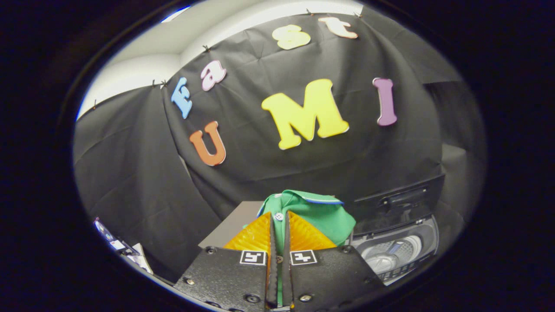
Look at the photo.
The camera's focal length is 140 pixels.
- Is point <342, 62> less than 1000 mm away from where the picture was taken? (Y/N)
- Y
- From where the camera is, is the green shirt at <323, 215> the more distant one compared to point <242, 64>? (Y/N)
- N
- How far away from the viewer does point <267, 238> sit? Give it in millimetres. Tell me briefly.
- Along the camera's viewing axis, point <267, 238> is 91 mm out.
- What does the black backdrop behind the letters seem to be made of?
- It seems to be made of fabric.
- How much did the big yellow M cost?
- Can't tell from the photo.
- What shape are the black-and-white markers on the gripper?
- Roughly square.
